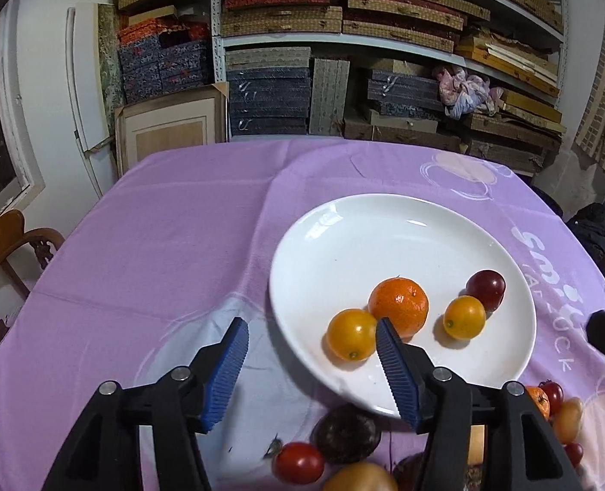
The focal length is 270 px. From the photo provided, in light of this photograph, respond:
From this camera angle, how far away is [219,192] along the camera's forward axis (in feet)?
1.28

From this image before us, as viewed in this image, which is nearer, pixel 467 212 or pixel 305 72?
pixel 467 212

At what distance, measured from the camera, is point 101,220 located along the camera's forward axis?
1.159ft

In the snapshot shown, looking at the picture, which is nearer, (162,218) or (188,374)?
(188,374)

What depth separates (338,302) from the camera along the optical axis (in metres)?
0.23

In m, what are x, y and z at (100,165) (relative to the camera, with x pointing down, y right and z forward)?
(-0.441, -1.091, 1.066)

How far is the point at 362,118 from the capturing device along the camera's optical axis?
121.4cm

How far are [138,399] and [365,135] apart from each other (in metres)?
1.32

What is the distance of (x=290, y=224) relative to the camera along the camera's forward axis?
309 mm

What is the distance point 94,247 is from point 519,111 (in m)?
1.68

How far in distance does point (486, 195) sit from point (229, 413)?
517 mm

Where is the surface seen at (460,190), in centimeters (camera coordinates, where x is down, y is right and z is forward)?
(-10.2, 28.3, 40.8)

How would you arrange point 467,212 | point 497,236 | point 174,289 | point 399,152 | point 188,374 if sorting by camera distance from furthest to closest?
point 399,152
point 467,212
point 497,236
point 174,289
point 188,374

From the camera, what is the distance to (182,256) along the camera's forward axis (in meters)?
0.28

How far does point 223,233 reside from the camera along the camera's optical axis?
31.6 cm

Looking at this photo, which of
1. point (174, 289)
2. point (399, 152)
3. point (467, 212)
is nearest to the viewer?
point (174, 289)

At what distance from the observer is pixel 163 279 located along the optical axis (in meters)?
0.26

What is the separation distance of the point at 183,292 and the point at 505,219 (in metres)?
0.48

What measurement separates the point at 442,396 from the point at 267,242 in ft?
0.77

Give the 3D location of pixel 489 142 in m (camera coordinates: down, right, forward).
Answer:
(-0.553, 0.966, 1.050)

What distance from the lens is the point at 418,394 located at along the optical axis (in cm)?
6.5

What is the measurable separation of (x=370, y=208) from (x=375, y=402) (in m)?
0.22

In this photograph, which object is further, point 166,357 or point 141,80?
point 141,80
